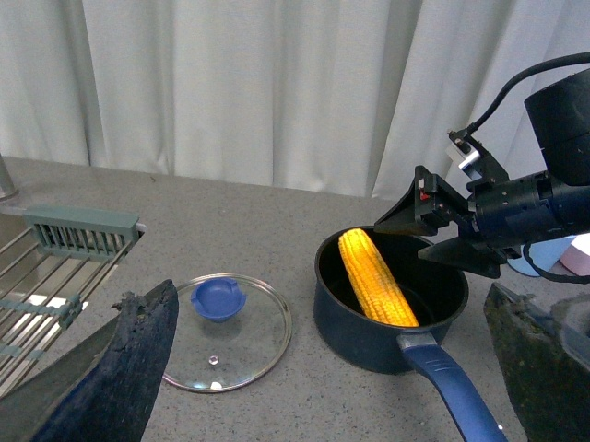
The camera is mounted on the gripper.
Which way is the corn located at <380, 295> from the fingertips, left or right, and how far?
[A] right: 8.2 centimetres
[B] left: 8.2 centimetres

[A]

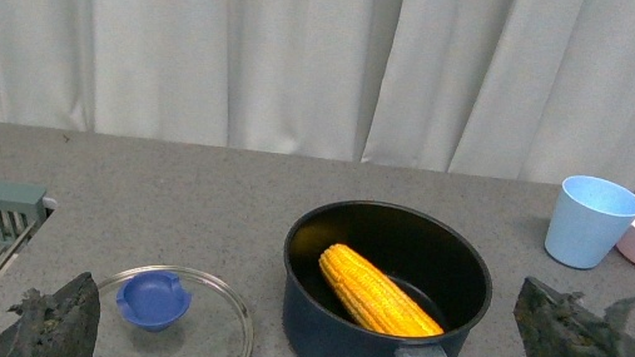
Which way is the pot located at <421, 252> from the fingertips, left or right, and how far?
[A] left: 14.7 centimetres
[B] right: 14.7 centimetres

[B]

